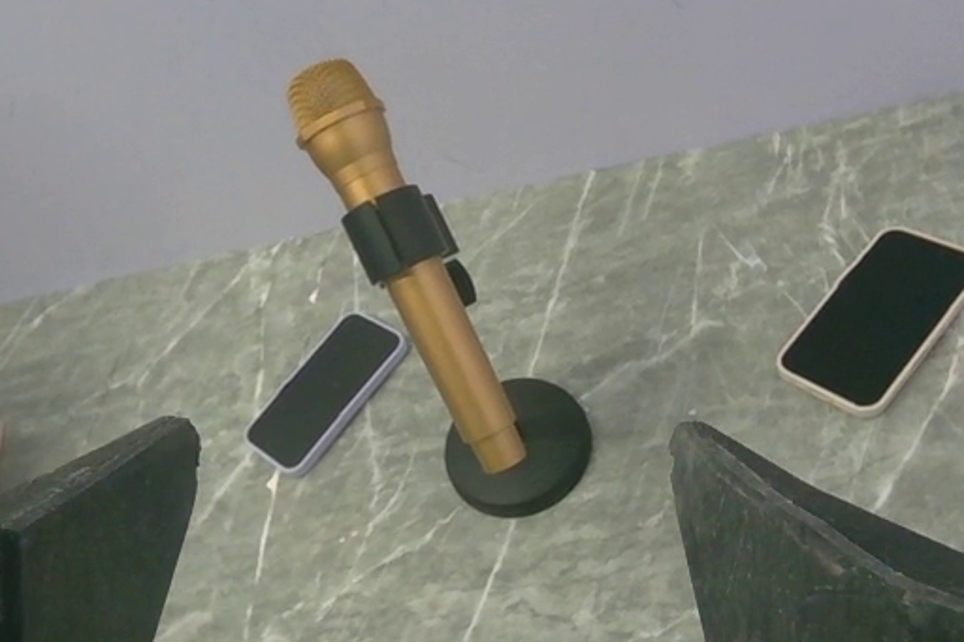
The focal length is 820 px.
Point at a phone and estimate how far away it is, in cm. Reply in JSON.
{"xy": [859, 345], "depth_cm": 55.2}
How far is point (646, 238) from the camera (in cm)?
68.4
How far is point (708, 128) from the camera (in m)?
0.715
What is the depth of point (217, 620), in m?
0.609
